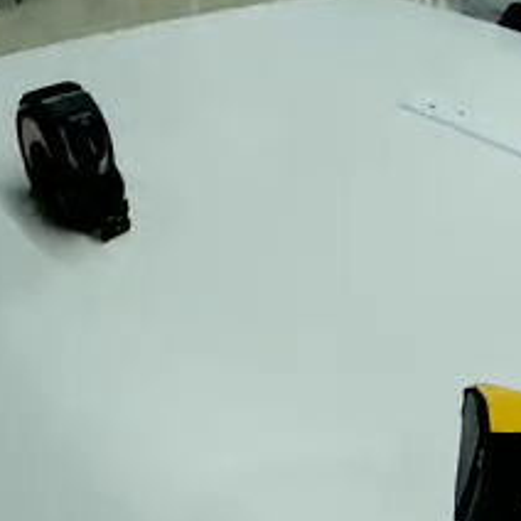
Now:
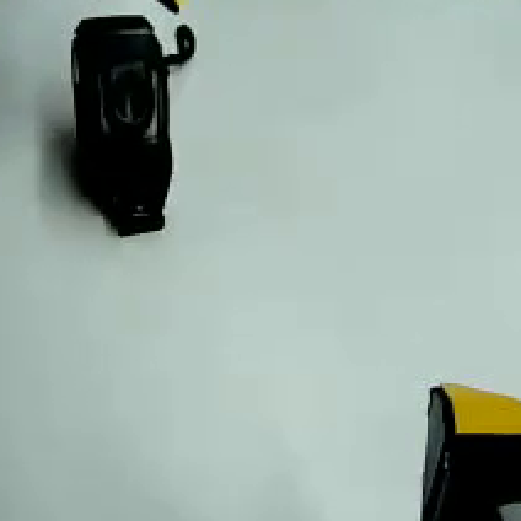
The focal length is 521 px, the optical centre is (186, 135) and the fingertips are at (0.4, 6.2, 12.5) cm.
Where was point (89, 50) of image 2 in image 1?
[42, 113]
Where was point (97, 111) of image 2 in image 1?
[64, 155]
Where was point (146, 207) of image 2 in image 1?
[116, 215]
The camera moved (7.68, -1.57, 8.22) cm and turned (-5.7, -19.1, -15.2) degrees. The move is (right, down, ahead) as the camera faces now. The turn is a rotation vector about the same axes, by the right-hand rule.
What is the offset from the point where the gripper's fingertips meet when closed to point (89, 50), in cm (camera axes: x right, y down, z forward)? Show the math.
Same point in image 1: (42, 113)
Lens distortion: small
Corrected for the turn = (42, 113) rotated by (5.7, 19.1, 15.2) degrees = (234, 49)
Shift in x = 234 - 89 = 145 px
Pixels from centre = 234 - 186 = 48 px
Depth = (focal length × move right - pixels from centre × move ahead) / shift = (521 × 7.68 - 48 × 8.22) / 145 = (4001.28 - 394.56) / 145 = 3606.72 / 145 = 24.9 cm
Right of the camera = (x - centre x) × depth / focal length = (89 - 186) × 24.9 / 521 = -4.6 cm
Down from the camera = (y - centre y) × depth / focal length = (50 - 135) × 24.9 / 521 = -4.1 cm
Offset = (right, down, depth) - fingertips = (-4.6, -4.1, 24.9) - (0.4, 6.2, 12.5) = (-5.0, -10.3, 12.4) cm
Between the fingers? no
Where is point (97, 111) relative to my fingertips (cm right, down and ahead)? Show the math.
Same point in image 1: (64, 155)
Lens distortion: small
Corrected for the turn = (64, 155) rotated by (5.7, 19.1, 15.2) degrees = (244, 94)
Shift in x = 244 - 97 = 147 px
Pixels from centre = 244 - 186 = 58 px
Depth = (focal length × move right - pixels from centre × move ahead) / shift = (521 × 7.68 - 58 × 8.22) / 147 = (4001.28 - 476.76) / 147 = 3524.52 / 147 = 24.0 cm
Right of the camera = (x - centre x) × depth / focal length = (97 - 186) × 24.0 / 521 = -4.1 cm
Down from the camera = (y - centre y) × depth / focal length = (111 - 135) × 24.0 / 521 = -1.1 cm
Offset = (right, down, depth) - fingertips = (-4.1, -1.1, 24.0) - (0.4, 6.2, 12.5) = (-4.5, -7.3, 11.5) cm
Between the fingers? no
